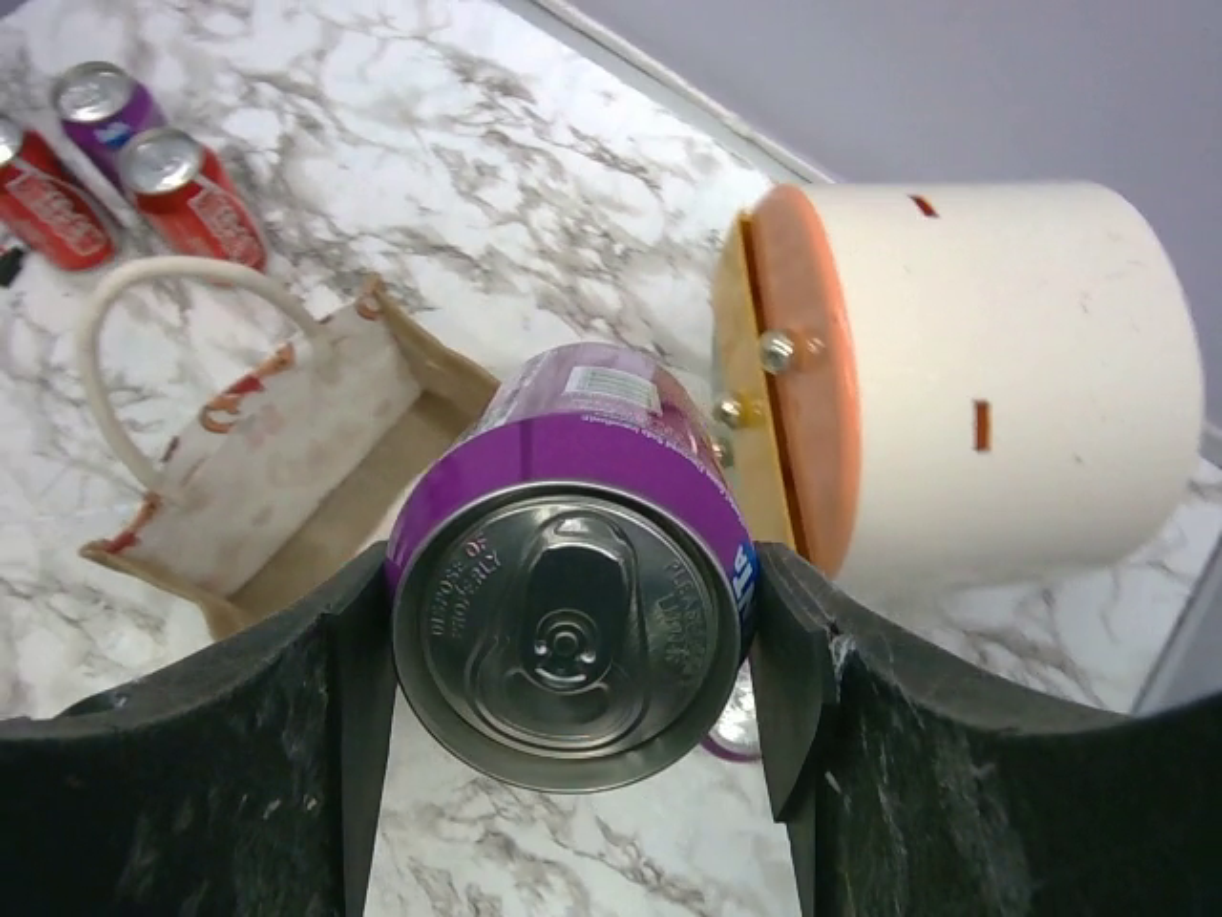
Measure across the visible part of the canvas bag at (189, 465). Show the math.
Actual size: about 16.5 cm
Edge pixels: (105, 564), (315, 319)
Apparent size = sqrt((315 - 105)^2 + (564 - 319)^2) = 323 px
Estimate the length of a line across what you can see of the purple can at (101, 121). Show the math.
Actual size: about 6.0 cm
Edge pixels: (79, 144), (140, 84)
Apparent size = sqrt((140 - 79)^2 + (144 - 84)^2) = 86 px
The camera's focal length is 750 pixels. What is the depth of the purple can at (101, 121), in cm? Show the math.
Distance = focal length * actual size / apparent size = 750 * 6.0 / 86 = 52.3 cm
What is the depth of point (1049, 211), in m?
0.361
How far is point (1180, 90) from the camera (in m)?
0.449
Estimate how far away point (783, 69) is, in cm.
62.1
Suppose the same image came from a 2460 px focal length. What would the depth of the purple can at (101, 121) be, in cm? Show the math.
Distance = focal length * actual size / apparent size = 2460 * 6.0 / 86 = 171.6 cm
